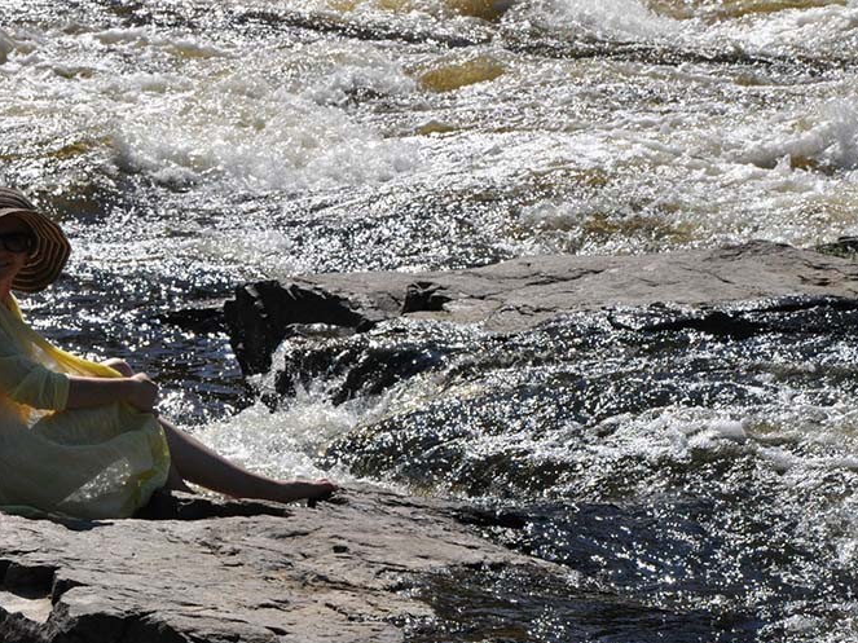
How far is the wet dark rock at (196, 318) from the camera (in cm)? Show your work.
Endpoints: (158, 317), (223, 316)
True size ≈ 36.6 cm
Apparent size = √((223 - 158)² + (317 - 316)²) = 65 px
Focal length ≈ 3590 px
Depth = focal length · true size / apparent size = 3590 · 36.6 / 65 = 2021.4 cm
